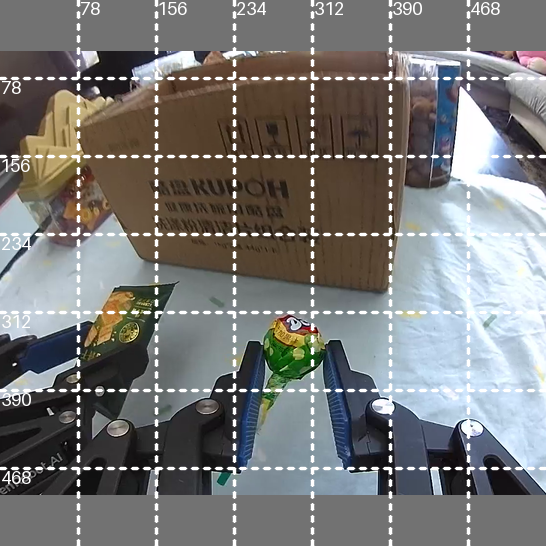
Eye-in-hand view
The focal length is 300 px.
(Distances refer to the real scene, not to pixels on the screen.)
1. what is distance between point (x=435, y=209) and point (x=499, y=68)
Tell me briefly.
Between point (x=435, y=209) and point (x=499, y=68), the distance is 165.1 cm.
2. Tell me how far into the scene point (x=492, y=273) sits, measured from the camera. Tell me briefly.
The range from the camera to point (x=492, y=273) is 19.5 cm.
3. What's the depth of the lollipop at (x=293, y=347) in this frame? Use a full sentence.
In this image, the depth of the lollipop at (x=293, y=347) is roughly 10.8 cm.
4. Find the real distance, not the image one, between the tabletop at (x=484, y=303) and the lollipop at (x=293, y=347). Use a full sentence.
Going straight from the tabletop at (x=484, y=303) to the lollipop at (x=293, y=347) covers 16.3 cm.
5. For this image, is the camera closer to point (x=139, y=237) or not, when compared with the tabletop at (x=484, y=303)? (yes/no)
no
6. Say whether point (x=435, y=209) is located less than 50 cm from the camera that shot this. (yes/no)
yes
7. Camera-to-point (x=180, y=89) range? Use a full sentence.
In this image, the depth of point (x=180, y=89) is roughly 27.0 cm.
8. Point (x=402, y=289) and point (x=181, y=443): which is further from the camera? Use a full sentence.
In this photo, of point (x=402, y=289) and point (x=181, y=443), the more distant one is point (x=402, y=289).
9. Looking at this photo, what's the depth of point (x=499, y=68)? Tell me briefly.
Point (x=499, y=68) appears at a camera distance of 98.4 cm.
